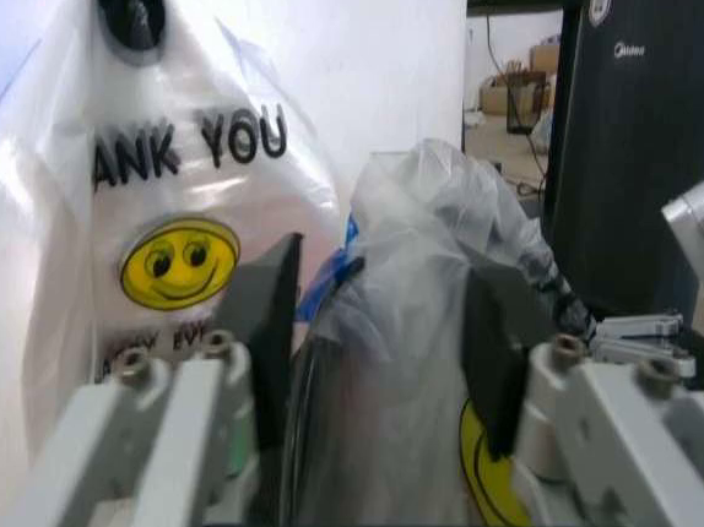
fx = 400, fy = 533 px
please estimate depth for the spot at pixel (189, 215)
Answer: 38.2 centimeters
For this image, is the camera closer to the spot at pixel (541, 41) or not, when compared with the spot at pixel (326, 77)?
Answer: no
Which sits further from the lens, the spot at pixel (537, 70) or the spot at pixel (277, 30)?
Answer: the spot at pixel (537, 70)
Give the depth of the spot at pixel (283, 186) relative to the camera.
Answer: 39.0 centimeters
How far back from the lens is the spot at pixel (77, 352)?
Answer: 31.7 centimeters
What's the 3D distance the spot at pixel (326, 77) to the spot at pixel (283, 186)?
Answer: 15.8 centimeters
